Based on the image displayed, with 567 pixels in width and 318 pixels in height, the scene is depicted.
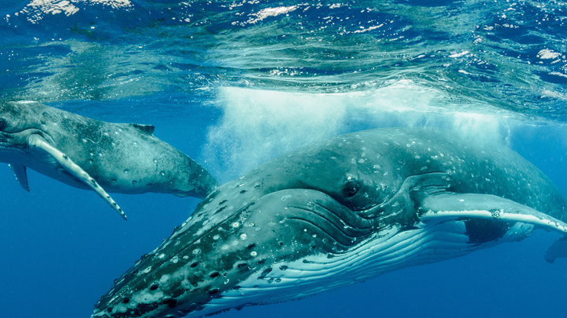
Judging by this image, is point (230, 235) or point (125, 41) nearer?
point (230, 235)

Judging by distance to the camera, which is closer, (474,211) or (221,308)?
(221,308)

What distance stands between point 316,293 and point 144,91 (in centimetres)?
1672

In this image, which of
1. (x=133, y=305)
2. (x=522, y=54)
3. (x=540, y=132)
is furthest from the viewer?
(x=540, y=132)

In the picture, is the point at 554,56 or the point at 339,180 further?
the point at 554,56

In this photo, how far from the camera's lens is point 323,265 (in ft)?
10.7

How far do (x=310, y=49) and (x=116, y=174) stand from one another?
770 cm

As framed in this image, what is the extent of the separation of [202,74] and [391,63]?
647cm

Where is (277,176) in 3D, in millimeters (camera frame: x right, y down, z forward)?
(-67, 167, 3823)

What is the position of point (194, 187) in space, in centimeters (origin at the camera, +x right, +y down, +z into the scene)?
(-155, 51, 726)

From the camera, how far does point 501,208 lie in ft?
13.6

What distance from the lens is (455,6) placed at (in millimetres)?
9271

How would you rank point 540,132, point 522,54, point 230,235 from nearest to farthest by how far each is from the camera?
point 230,235, point 522,54, point 540,132

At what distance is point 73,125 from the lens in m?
6.08

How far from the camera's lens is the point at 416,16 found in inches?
386

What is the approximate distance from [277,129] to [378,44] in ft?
69.5

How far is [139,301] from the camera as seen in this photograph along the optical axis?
2408 millimetres

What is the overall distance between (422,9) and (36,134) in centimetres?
771

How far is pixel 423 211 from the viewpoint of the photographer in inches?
165

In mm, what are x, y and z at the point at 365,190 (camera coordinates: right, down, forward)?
(742, 307, 4055)

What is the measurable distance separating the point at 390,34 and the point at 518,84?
775 centimetres

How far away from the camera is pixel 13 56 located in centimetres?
1092

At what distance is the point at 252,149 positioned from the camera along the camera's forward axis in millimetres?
44084
